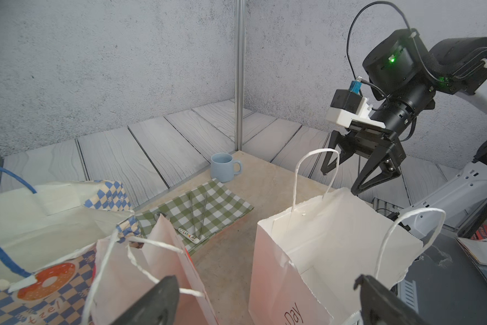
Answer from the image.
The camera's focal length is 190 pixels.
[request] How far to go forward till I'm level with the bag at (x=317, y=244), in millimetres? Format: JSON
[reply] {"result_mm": 256}
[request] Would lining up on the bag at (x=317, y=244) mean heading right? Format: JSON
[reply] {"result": true}
